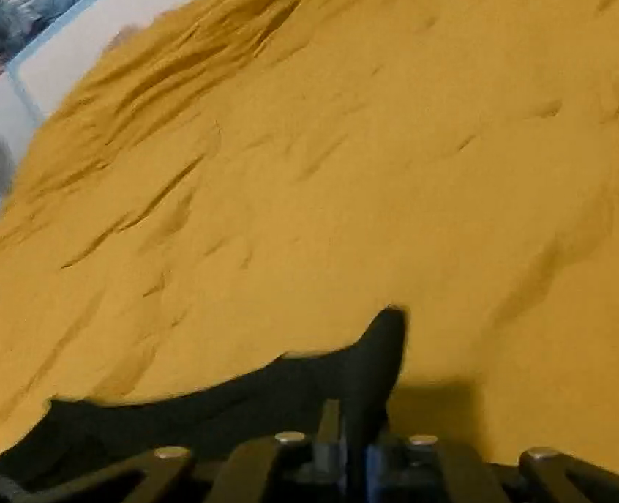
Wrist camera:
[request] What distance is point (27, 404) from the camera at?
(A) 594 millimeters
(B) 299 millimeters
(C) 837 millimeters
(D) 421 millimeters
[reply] D
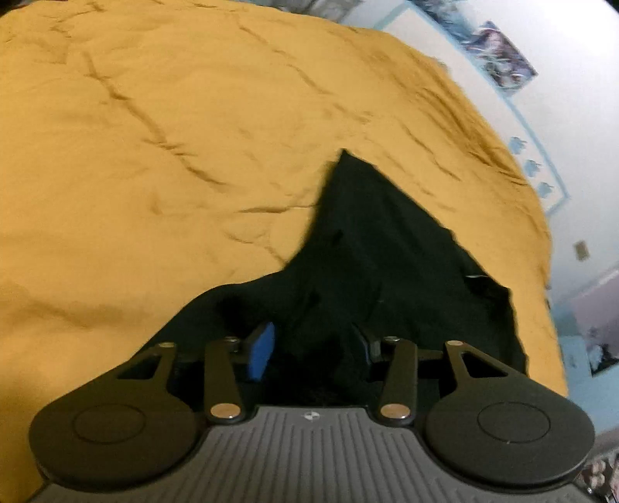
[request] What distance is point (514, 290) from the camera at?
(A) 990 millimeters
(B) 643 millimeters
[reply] B
